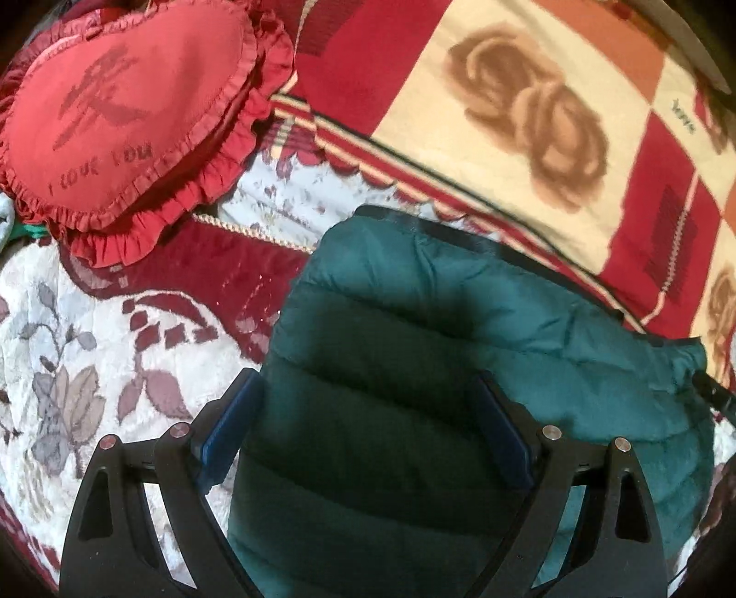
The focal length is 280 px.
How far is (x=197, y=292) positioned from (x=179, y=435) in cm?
20.7

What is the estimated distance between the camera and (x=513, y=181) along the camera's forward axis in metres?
0.223

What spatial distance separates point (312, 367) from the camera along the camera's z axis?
11.5 centimetres

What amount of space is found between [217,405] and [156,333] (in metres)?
0.180

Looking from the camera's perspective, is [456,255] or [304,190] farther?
[304,190]

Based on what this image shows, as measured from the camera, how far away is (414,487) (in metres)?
0.083

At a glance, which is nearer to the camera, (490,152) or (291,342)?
(291,342)

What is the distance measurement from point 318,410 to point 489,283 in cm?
9.7

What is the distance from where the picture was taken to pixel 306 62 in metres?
0.203

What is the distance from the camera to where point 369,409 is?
0.341 feet

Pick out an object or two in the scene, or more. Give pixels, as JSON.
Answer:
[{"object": "floral bedspread", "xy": [83, 368]}]

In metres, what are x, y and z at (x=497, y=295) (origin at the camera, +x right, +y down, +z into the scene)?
(0.064, -0.004, 0.127)

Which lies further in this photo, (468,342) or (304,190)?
(304,190)

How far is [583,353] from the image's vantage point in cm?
11.9

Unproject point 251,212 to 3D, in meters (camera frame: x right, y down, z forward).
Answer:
(-0.123, -0.098, 0.282)

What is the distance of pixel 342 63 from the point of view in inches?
7.90

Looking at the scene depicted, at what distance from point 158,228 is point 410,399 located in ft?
0.953

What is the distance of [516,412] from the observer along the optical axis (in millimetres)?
79
